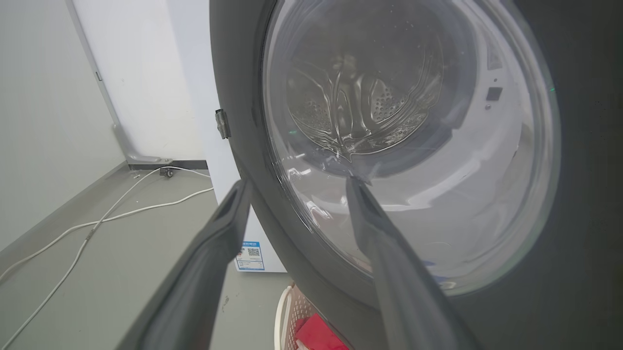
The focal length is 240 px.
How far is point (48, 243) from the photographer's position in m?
0.773

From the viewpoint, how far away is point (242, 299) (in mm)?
594

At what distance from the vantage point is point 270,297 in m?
0.595

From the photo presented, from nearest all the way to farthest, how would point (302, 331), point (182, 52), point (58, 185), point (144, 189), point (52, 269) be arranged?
point (182, 52) < point (302, 331) < point (52, 269) < point (58, 185) < point (144, 189)

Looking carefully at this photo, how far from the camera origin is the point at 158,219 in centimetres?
87.4

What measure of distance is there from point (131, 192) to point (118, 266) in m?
0.428

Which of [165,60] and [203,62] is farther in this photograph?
[165,60]

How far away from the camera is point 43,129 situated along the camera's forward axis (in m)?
0.761

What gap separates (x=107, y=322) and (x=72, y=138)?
709 mm

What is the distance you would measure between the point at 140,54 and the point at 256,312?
1.005m

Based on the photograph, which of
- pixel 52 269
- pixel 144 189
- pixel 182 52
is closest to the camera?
pixel 182 52

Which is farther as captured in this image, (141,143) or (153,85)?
(141,143)

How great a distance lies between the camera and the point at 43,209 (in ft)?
2.504

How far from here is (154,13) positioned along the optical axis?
82.1 cm

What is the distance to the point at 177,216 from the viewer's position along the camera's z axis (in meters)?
0.884

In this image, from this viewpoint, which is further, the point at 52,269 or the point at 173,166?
the point at 173,166

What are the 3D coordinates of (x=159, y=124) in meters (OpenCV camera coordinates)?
(-0.672, -0.197, 1.054)

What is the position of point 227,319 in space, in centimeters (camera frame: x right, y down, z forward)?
(-19.4, 35.6, 55.3)

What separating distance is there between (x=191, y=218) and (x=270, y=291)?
17.46 inches

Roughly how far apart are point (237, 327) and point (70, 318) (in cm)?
43.9

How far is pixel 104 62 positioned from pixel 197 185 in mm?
614

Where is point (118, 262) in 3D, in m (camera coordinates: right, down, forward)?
(-0.587, 0.289, 0.709)

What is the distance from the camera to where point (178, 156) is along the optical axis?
113.8 cm
